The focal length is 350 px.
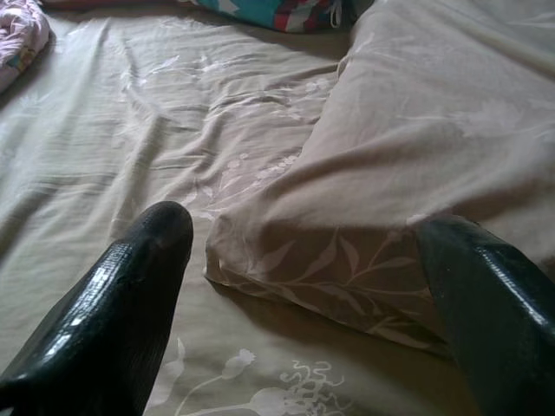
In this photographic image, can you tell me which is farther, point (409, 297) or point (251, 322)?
point (251, 322)

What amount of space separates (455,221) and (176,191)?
380mm

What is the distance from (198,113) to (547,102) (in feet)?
1.454

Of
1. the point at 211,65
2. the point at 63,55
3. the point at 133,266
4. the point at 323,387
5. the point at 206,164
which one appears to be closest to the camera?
the point at 133,266

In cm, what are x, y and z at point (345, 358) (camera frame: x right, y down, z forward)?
(5.2, 11.8, 27.3)

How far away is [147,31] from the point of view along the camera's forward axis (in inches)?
29.80

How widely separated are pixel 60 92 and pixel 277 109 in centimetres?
39.3

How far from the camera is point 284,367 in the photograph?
272 millimetres

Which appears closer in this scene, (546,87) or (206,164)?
(546,87)

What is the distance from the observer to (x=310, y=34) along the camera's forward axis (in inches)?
26.82

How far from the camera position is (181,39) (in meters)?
0.724

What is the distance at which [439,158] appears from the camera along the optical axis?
0.895ft

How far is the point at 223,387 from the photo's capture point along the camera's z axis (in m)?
0.266

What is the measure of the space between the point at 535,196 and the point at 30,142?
616mm

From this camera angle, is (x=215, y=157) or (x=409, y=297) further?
(x=215, y=157)

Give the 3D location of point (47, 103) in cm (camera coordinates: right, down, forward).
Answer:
(-39.4, -17.8, 58.7)

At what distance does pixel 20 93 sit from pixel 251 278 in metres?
0.608

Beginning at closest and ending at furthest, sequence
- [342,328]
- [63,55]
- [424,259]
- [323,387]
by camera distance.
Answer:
[424,259]
[323,387]
[342,328]
[63,55]

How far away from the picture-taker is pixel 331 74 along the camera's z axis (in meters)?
0.598

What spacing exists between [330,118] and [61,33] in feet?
2.503

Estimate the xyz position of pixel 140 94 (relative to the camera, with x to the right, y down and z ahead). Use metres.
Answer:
(-0.238, -0.194, 0.592)

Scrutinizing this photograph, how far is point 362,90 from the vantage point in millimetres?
375

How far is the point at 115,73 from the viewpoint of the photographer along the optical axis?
0.646 metres
